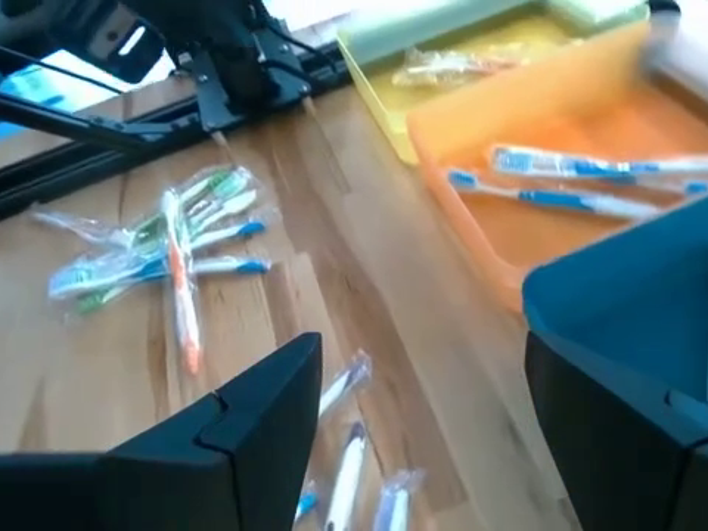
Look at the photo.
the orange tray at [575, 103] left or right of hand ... right
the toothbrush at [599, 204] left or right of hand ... right
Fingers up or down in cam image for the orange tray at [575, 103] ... up
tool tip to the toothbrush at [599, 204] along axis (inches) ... 10
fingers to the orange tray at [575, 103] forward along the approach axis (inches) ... 15
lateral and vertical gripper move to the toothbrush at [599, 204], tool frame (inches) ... right 6, down 1
